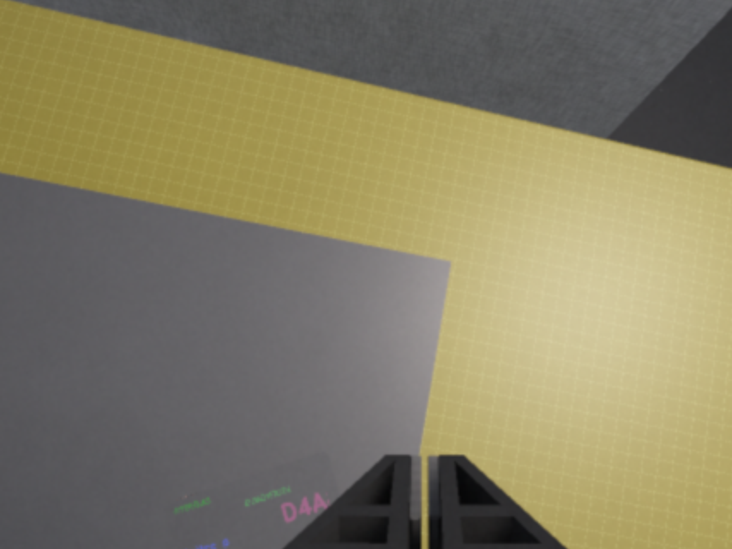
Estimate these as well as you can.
Measure the straight-line distance from the card at pixel x=251, y=522 to the spot at pixel x=551, y=283.
=> 21.9 cm
Guess how far the card at pixel x=251, y=522 is from the lens.
=> 38.6 cm
Does the camera see the spot at pixel x=681, y=496 from a shorter distance than the spot at pixel x=405, y=79?
=> Yes
What depth does the camera see the spot at pixel x=156, y=378 at?
=> 40.0 cm
How far does the spot at pixel x=239, y=98 lie from the point of view of this shot?
=> 44.0 cm
Find the distance between the spot at pixel x=484, y=196 and the spot at pixel x=156, y=378.
=> 21.8 cm
